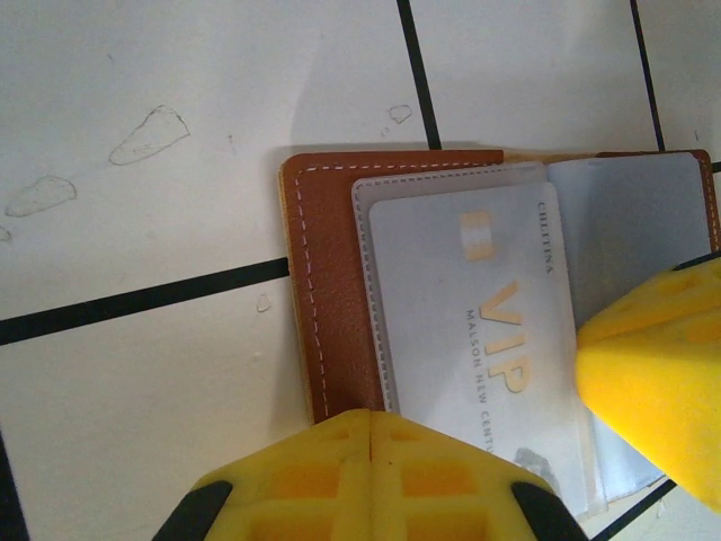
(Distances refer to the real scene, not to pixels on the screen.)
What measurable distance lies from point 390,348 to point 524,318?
0.124 ft

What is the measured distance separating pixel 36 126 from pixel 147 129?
0.02 metres

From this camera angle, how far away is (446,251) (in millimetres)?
102

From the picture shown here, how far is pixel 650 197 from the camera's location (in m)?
0.14

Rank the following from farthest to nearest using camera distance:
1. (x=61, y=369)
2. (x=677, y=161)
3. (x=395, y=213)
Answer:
1. (x=677, y=161)
2. (x=395, y=213)
3. (x=61, y=369)

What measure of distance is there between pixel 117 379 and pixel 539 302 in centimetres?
9.6

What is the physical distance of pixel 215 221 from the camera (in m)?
0.09

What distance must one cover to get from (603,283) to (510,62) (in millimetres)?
68

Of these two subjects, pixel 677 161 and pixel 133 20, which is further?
pixel 677 161

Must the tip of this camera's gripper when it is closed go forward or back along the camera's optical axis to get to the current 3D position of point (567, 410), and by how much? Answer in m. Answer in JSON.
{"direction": "forward", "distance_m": 0.022}

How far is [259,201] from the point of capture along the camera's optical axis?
0.300 ft

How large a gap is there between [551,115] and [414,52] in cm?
4.9

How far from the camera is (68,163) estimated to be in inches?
3.02

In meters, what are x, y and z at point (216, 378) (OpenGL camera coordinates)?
(-0.027, -0.020, -0.086)

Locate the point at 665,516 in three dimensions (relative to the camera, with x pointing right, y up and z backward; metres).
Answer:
(0.102, -0.081, -0.147)

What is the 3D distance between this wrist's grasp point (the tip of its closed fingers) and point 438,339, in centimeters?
2.6

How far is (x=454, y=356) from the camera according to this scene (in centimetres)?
10.1

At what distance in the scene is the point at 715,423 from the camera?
0.08 m

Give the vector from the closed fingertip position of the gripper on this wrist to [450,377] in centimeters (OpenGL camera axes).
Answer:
(1.9, 1.1, -0.7)

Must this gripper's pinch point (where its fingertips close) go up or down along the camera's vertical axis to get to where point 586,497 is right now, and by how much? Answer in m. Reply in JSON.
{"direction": "down", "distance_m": 0.026}

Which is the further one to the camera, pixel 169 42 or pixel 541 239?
pixel 541 239

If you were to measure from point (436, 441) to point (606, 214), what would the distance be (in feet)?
0.30

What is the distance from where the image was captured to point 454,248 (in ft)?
0.34

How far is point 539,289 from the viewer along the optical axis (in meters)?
0.11

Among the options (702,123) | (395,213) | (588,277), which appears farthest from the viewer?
(702,123)

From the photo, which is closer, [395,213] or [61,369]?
[61,369]

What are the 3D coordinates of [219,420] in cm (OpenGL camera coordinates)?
(-2.7, -2.9, -8.6)
